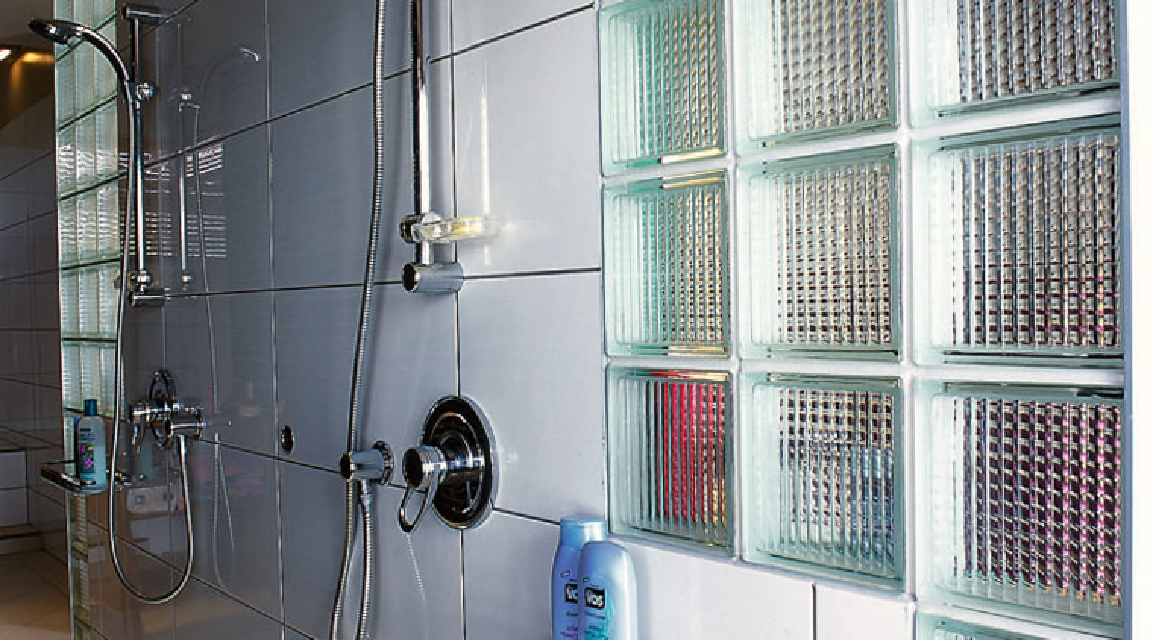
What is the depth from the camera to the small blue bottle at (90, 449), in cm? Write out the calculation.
Edge pixels: (91, 398), (91, 489)
True span across the view ≈ 22.1 cm
Span in the image = 489 - 398 = 91 px
Focal length ≈ 910 px
Distance from the camera = focal length × true span / span in the image = 910 × 22.1 / 91 = 221.0 cm
